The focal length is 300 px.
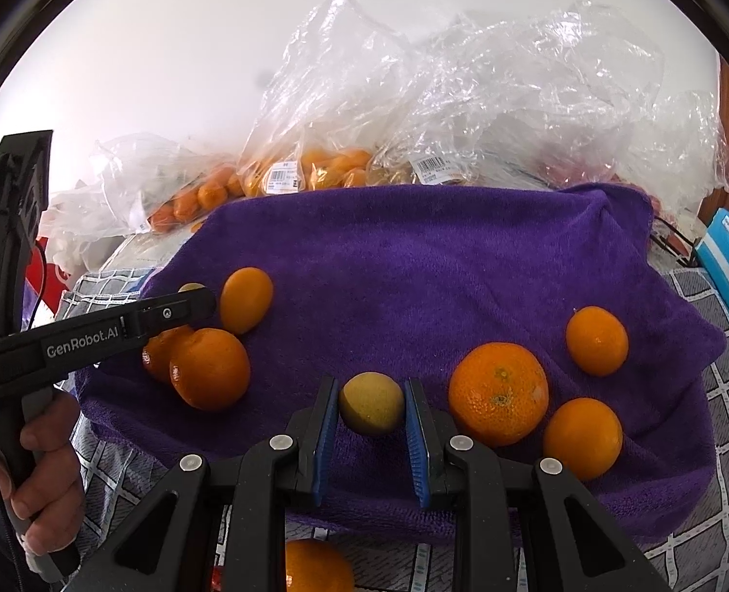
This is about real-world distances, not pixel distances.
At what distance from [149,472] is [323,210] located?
218mm

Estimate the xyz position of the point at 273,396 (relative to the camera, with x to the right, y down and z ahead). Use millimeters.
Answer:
(-46, 50, 140)

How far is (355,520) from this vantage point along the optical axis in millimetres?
72

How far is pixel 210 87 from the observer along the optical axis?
1.033 feet

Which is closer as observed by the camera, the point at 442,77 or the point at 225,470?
the point at 225,470

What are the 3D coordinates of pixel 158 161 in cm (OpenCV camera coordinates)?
(-24.9, -16.6, 27.2)

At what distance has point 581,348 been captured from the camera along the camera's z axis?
11.2cm

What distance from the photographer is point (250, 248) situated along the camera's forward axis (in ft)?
0.751

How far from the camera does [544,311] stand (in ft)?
0.483

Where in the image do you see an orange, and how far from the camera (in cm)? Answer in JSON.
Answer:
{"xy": [210, 368], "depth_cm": 12.0}

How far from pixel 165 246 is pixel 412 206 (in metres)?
0.289

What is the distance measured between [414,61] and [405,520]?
340 millimetres

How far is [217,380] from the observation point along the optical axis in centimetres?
12.1

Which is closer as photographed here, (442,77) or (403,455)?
(403,455)

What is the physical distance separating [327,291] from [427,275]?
0.064 metres

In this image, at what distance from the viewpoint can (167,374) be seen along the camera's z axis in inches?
5.43

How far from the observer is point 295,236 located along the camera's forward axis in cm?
23.1

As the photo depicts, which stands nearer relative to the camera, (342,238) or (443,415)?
(443,415)
